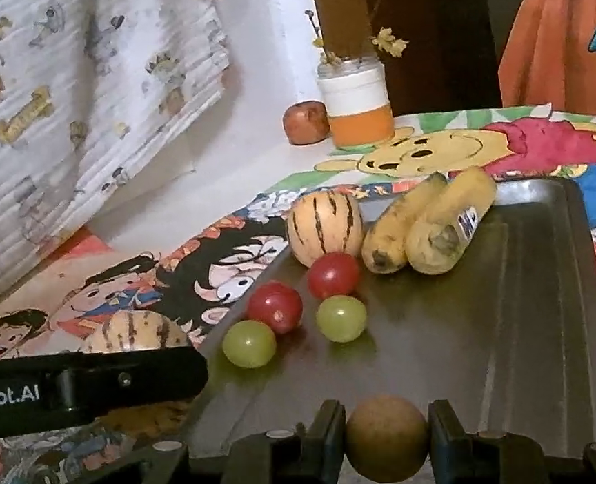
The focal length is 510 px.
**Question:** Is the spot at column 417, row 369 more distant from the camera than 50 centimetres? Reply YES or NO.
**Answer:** NO.

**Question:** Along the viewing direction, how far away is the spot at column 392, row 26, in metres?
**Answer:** 0.691 metres.

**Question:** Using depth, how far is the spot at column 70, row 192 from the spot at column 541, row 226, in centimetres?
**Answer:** 41.9 centimetres.

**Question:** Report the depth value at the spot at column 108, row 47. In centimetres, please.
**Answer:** 50.3 centimetres.

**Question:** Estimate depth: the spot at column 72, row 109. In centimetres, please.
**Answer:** 46.4 centimetres.

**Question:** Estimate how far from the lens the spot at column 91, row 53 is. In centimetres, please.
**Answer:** 48.4 centimetres.

